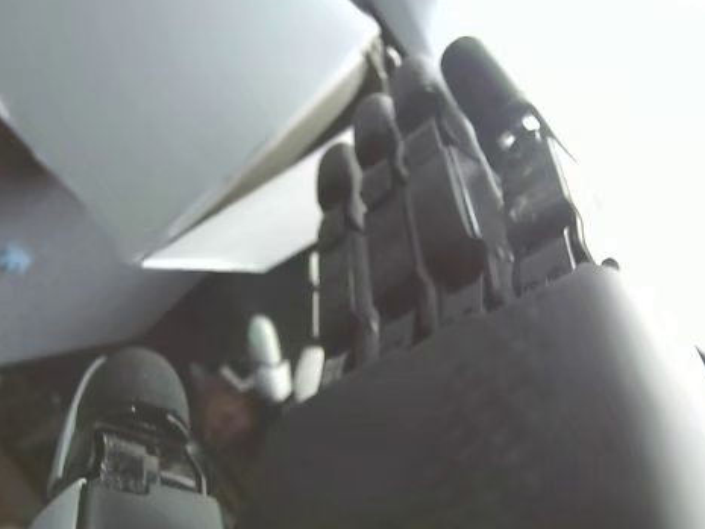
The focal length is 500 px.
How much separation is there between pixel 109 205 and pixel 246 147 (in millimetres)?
62

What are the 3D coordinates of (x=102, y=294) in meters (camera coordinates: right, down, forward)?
(-0.313, 0.038, 0.638)

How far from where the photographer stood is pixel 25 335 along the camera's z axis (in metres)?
0.579

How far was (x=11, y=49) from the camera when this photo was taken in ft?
0.722

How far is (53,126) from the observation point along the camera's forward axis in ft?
0.709

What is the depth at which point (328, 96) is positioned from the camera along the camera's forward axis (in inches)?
8.13

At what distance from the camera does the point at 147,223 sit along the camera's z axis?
20.9 centimetres

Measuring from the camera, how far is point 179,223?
0.684 feet

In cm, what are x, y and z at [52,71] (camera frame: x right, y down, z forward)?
(-12.8, -8.3, 21.7)

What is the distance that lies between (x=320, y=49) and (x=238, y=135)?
0.158 feet

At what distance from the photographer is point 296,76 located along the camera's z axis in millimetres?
203

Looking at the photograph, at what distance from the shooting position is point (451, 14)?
425 millimetres

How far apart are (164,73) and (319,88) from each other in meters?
0.066

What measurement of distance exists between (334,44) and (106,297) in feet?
1.853

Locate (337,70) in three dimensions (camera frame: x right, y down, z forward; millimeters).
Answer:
(-6, -78, 200)

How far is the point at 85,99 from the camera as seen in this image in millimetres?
215

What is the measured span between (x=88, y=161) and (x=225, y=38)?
0.077m
